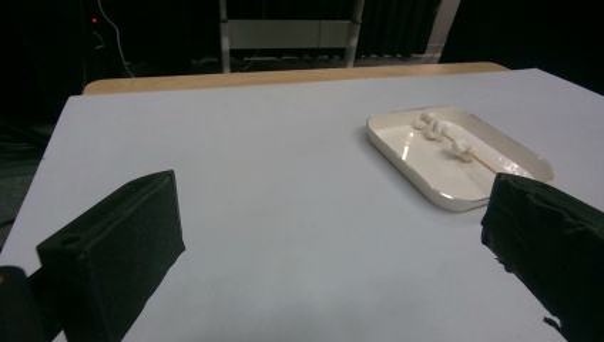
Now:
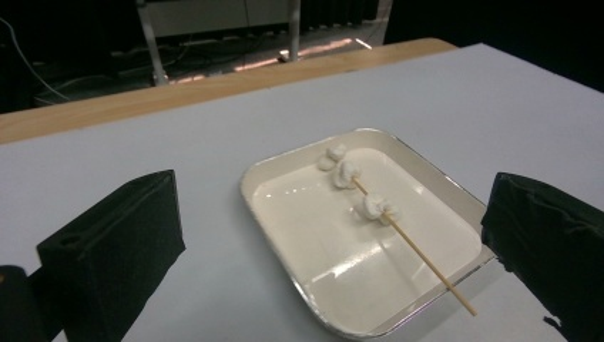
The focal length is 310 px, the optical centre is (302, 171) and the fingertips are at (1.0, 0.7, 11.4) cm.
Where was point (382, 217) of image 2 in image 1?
[465, 154]
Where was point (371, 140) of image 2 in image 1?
[450, 116]
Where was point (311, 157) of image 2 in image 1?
[408, 120]
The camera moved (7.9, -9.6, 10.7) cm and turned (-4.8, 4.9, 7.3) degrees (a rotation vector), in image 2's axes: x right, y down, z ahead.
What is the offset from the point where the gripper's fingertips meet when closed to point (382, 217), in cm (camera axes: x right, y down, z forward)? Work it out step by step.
In image 1: (465, 154)
Lens distortion: small
Corrected for the turn = (465, 154) rotated by (4.8, -4.9, -7.3) degrees = (429, 111)
Disparity in y = 111 − 217 = -106 px
Pixels from centre = 111 − 171 = -60 px
Depth = (focal length × move down − pixels from centre × move ahead) / disparity = (310 × (-9.6) − (-60) × 10.7) / (-106) = (-2976 − (-642)) / (-106) = -2334 / (-106) = 22.0 cm
Right of the camera = (x − centre x) × depth / focal length = (382 − 302) × 22.0 / 310 = 5.7 cm
Down from the camera = (y − centre y) × depth / focal length = (217 − 171) × 22.0 / 310 = 3.3 cm
From the fingertips = (right, down, depth) − fingertips = (5.7, 3.3, 22.0) − (1.0, 0.7, 11.4) = (4.7, 2.6, 10.6) cm
Would the fingertips close on that exact spot? no
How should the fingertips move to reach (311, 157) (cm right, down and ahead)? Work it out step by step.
In image 1: (408, 120)
Lens distortion: small
Corrected for the turn = (408, 120) rotated by (4.8, -4.9, -7.3) degrees = (372, 83)
Disparity in y = 83 − 157 = -74 px
Pixels from centre = 83 − 171 = -88 px
Depth = (focal length × move down − pixels from centre × move ahead) / disparity = (310 × (-9.6) − (-88) × 10.7) / (-74) = (-2976 − (-941.6)) / (-74) = -2034.4 / (-74) = 27.5 cm
Right of the camera = (x − centre x) × depth / focal length = (311 − 302) × 27.5 / 310 = 0.8 cm
Down from the camera = (y − centre y) × depth / focal length = (157 − 171) × 27.5 / 310 = -1.2 cm
From the fingertips = (right, down, depth) − fingertips = (0.8, -1.2, 27.5) − (1.0, 0.7, 11.4) = (-0.2, -1.9, 16.1) cm
Would the fingertips close on that exact spot? no
